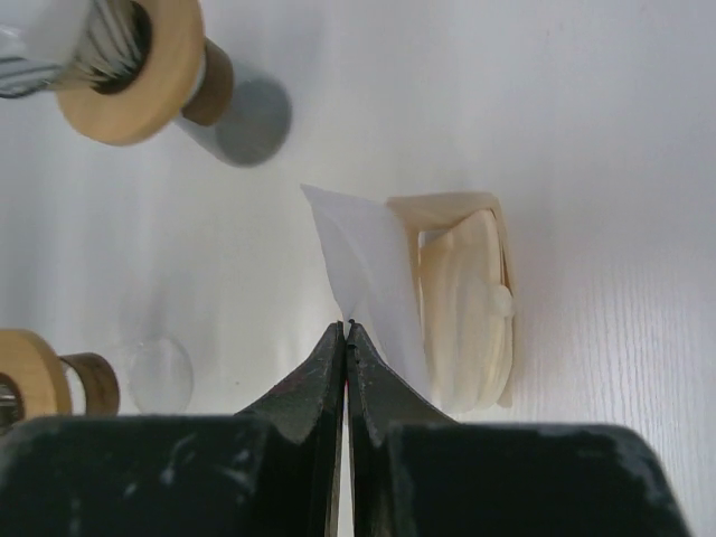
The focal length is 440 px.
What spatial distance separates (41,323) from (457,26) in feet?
1.74

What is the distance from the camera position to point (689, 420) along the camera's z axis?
0.899 ft

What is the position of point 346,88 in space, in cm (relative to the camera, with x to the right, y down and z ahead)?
(-1.0, -15.6, 37.2)

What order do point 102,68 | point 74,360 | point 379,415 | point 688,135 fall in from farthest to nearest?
point 74,360
point 688,135
point 102,68
point 379,415

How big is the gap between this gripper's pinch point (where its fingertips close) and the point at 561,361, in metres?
0.21

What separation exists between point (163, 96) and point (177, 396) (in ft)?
0.93

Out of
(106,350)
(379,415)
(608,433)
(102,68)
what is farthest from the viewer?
(106,350)

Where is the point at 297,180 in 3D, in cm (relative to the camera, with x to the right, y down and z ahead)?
(-5.3, -8.0, 38.5)

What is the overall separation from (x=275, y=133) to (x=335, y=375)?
33.9cm

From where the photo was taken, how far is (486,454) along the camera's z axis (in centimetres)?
3.3

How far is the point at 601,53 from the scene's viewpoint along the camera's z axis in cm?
30.3

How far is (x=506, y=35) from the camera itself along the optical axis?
1.071ft

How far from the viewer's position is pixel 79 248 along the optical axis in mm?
480

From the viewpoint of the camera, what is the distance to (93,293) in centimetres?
46.9

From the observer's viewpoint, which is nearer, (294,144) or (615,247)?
(615,247)

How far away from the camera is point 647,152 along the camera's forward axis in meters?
0.29

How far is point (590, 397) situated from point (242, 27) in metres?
0.43

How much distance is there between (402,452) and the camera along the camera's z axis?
0.03 metres

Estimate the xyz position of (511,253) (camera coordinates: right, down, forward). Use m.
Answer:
(0.112, -0.014, 0.318)

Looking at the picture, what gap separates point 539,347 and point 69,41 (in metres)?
0.33

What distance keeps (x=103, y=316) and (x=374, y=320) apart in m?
0.41

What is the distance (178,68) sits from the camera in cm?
25.8

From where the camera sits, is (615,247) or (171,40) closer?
(171,40)

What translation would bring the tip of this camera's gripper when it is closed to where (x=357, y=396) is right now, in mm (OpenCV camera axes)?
(4, 4, -62)

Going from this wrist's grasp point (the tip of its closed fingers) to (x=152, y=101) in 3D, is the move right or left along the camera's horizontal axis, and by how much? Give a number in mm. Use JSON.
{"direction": "left", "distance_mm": 120}

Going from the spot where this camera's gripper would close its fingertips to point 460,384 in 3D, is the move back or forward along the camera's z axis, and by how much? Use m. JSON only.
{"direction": "forward", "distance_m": 0.124}

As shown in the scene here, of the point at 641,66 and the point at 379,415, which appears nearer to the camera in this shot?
the point at 379,415
